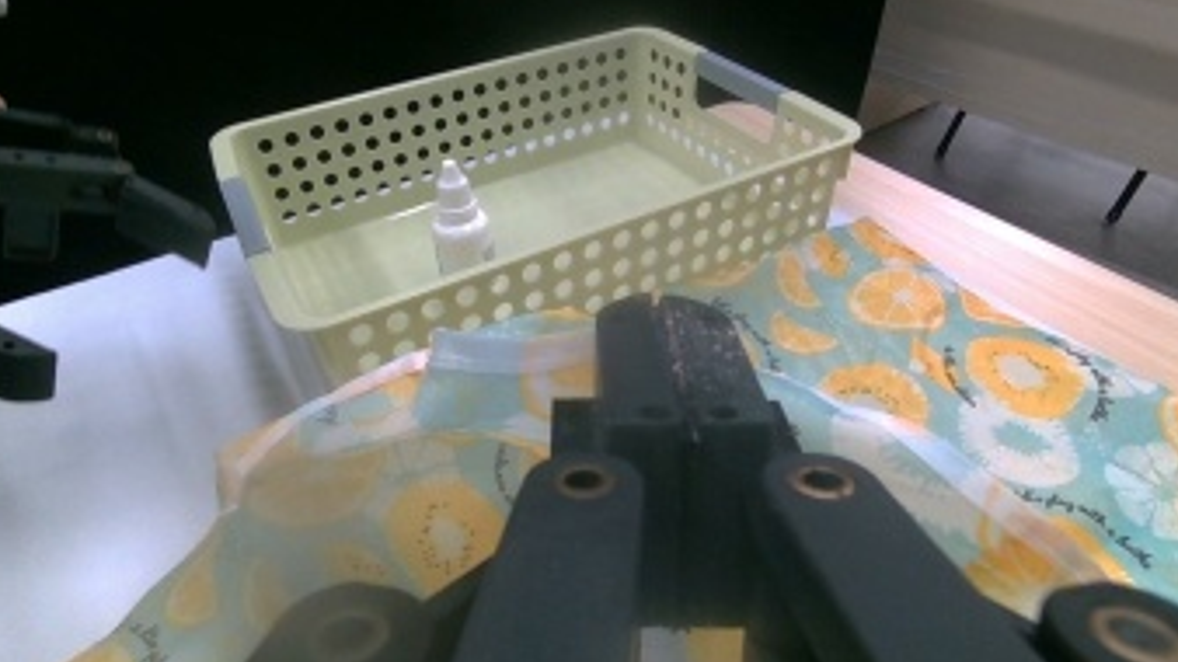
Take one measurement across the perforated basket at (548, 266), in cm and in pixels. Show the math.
Actual size ≈ 29.7 cm
Opposite edges: (249, 265), (818, 101)
Apparent size = sqrt((818 - 249)^2 + (265 - 101)^2) = 592 px
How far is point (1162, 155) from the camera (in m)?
1.26
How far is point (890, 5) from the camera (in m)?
1.57
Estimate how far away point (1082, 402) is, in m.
0.32
